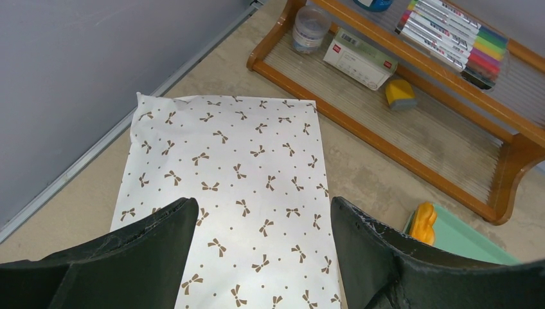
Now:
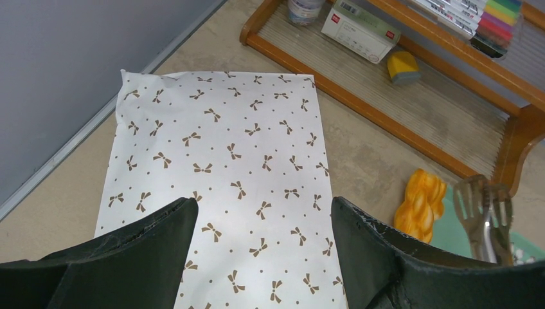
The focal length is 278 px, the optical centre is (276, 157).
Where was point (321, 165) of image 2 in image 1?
[321, 186]
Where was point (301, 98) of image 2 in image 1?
[303, 122]
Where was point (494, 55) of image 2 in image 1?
[483, 87]
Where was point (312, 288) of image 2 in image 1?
[311, 305]
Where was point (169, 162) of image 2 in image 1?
[179, 180]
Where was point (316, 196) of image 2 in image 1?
[316, 216]
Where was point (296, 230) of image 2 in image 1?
[297, 248]
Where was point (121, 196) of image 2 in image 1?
[132, 210]
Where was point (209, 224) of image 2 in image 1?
[214, 240]
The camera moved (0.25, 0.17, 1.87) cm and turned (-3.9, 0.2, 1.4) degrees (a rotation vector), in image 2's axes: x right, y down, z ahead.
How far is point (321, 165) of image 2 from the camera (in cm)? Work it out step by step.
Match in image 1: (321, 186)
Lens distortion: small
Without the rotation = (321, 186) rotated by (3.9, -0.2, -1.4) degrees = (320, 166)
Shift in x = 320 - 321 = -1 px, too small to triangulate
Depth ≈ 31.2 cm
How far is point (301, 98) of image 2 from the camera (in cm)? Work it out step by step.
Match in image 1: (303, 122)
Lens distortion: small
Without the rotation = (303, 122) rotated by (3.9, -0.2, -1.4) degrees = (301, 102)
Shift in y = 102 - 98 = 4 px, too small to triangulate
Depth ≈ 33.8 cm
